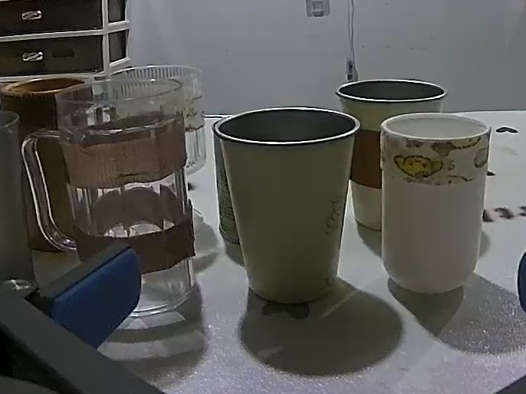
<question>Work out how long the white cup at x=435, y=157 is. Use mm. Tell me briefly.</question>
<answer>Along its longest axis, the white cup at x=435, y=157 measures 108mm.</answer>
<question>Which one is closer up, the white cup at x=435, y=157 or the brown cup at x=30, y=98? Use a full sentence.</question>
<answer>The nearer to the camera, of the white cup at x=435, y=157 and the brown cup at x=30, y=98, is the white cup.</answer>
<question>Looking at the white cup at x=435, y=157, how wide is it? Use mm. Use a full sentence.</question>
<answer>The real width of the white cup at x=435, y=157 is roughly 58mm.</answer>
